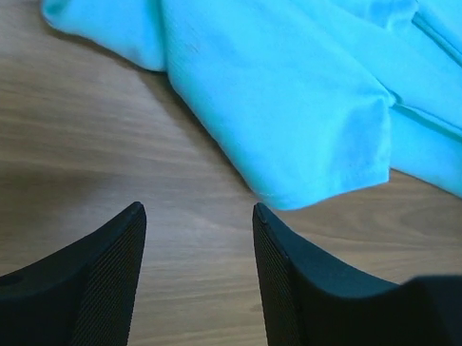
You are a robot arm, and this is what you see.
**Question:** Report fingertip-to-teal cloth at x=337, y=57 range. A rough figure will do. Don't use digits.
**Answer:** Five inches.

